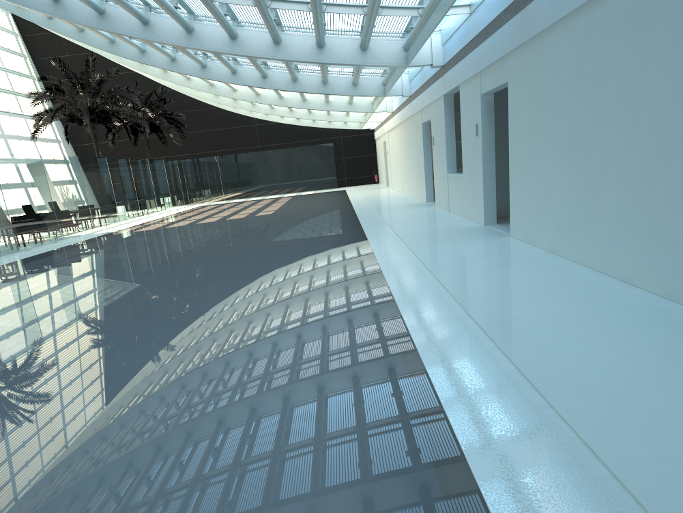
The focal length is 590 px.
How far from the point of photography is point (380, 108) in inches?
1036

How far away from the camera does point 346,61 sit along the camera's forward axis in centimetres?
1428

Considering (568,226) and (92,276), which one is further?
(92,276)

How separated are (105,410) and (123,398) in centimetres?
22

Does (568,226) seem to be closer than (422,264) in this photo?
Yes

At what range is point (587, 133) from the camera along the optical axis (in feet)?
21.7

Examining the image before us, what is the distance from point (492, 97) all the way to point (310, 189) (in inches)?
1075

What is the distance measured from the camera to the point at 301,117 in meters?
32.3

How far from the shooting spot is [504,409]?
10.6 ft

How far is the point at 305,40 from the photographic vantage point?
14217 millimetres

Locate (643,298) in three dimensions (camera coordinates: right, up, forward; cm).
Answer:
(260, -36, 513)

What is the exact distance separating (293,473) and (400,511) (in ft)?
2.10

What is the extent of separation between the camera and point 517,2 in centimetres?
879

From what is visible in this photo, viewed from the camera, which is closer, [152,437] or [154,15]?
[152,437]

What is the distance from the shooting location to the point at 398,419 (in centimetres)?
328

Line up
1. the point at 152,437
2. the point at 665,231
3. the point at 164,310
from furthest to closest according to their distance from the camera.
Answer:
the point at 164,310, the point at 665,231, the point at 152,437

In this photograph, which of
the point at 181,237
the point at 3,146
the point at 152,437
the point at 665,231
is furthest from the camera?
the point at 3,146

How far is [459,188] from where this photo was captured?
13.7 meters

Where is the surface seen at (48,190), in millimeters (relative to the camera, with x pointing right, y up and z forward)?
(-9363, 2047, 19734)

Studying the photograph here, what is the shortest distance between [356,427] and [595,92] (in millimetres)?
4753

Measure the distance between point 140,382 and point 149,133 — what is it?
1247 inches

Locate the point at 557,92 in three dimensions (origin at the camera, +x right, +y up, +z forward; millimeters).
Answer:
(2525, 1874, 7441)

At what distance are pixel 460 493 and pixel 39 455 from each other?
2.43 meters
